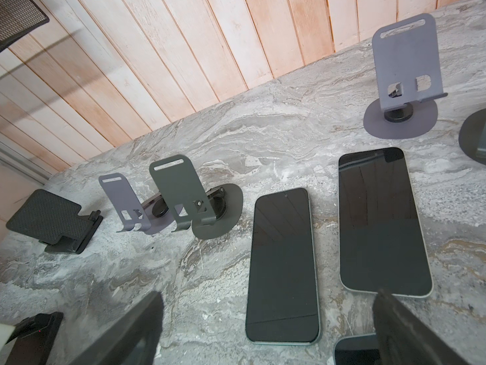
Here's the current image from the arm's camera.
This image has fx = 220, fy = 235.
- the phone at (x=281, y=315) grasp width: 7.0 cm
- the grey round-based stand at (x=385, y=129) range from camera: 28.8 cm
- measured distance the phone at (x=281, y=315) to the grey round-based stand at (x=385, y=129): 24.0 cm
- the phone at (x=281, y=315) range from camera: 20.2 cm
